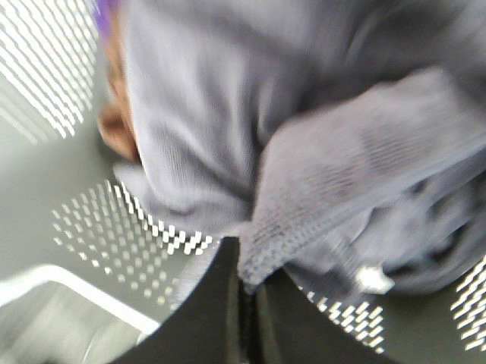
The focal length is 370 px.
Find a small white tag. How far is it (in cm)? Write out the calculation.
Position in the image: (372, 279)
Endpoints: (355, 280), (392, 280)
Apparent span = 392 − 355 = 37 px
Actual span ≈ 3.0 cm
Depth = focal length × actual span / apparent span = 370 × 3.0 / 37 = 30.0 cm
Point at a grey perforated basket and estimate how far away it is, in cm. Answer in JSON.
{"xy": [90, 227], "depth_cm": 29.0}
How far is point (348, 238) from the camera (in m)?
0.284
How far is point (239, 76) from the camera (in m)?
0.241
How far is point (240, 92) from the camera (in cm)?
24.3
